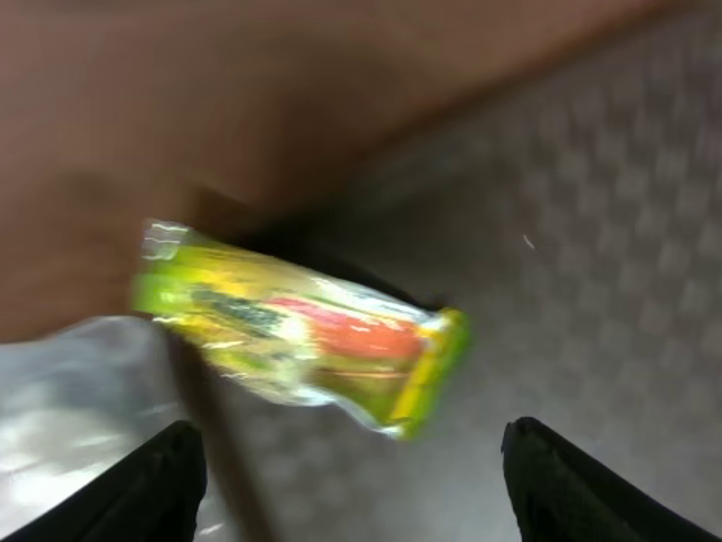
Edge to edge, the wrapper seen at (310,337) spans 6 cm.
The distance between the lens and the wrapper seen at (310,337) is 21 cm.
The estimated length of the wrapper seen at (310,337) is 15 cm.
